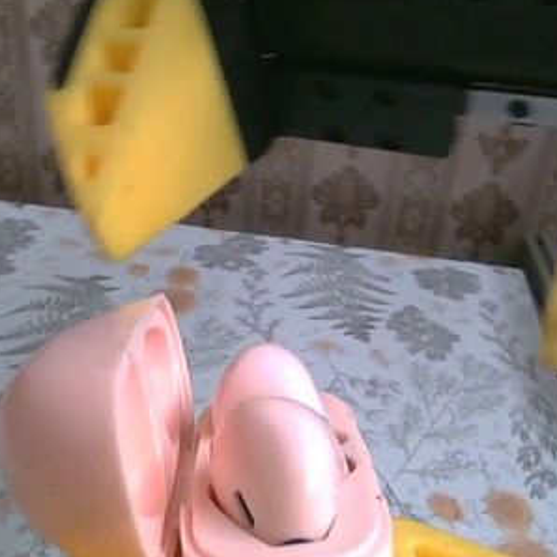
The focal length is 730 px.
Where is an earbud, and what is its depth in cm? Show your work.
Pixel: (279, 468)
Edges: (212, 444), (337, 444)
Size in the image = 337 - 212 = 125 px
True size: about 1.2 cm
Distance from the camera = focal length * true size / size in the image = 730 * 1.2 / 125 = 7.0 cm
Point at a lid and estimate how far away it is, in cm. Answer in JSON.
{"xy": [96, 412], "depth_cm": 6.3}
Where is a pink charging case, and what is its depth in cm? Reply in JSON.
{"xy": [105, 453], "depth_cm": 6.1}
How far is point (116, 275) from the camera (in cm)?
62.0
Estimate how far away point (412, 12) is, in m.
0.17
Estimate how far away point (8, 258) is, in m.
0.63
